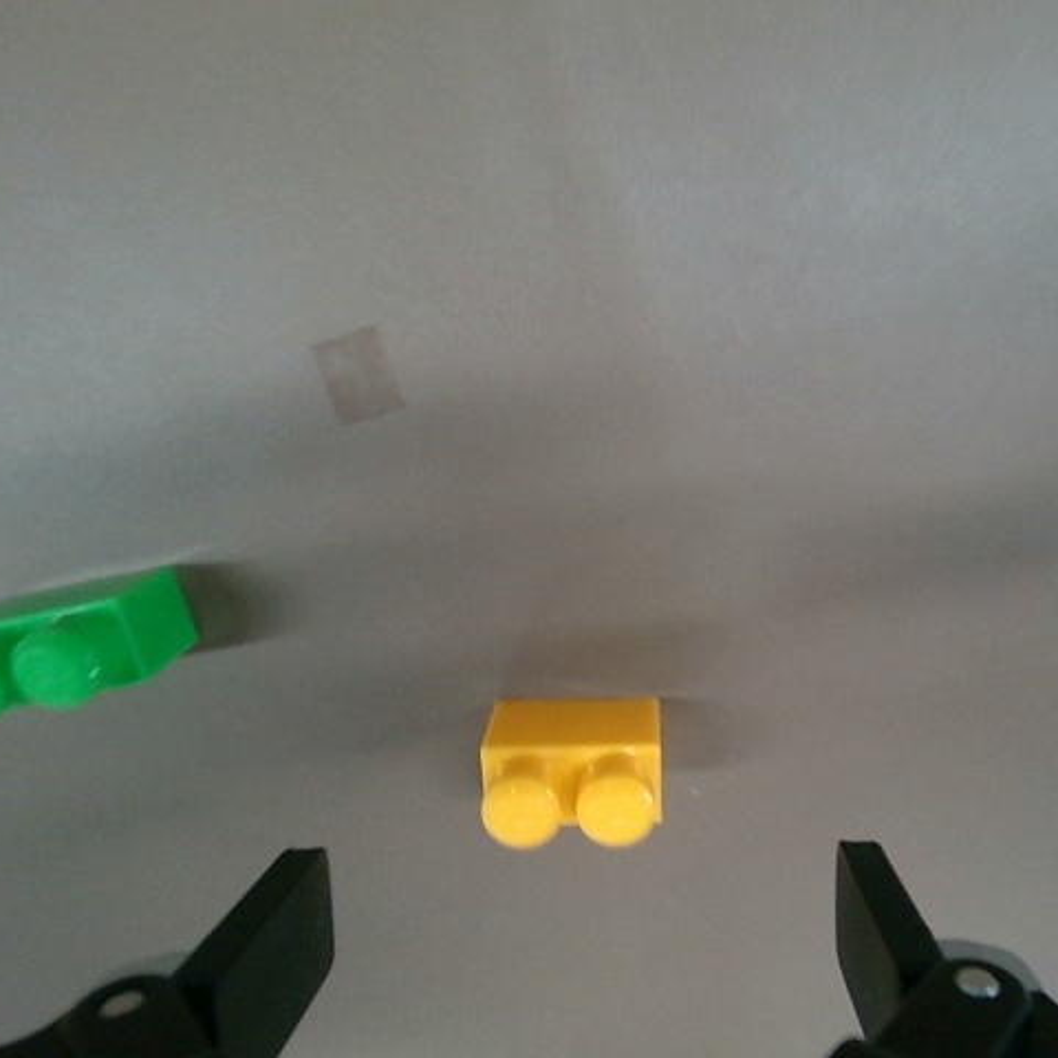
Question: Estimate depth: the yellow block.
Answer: 29.7 centimeters

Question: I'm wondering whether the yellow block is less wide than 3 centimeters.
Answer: no

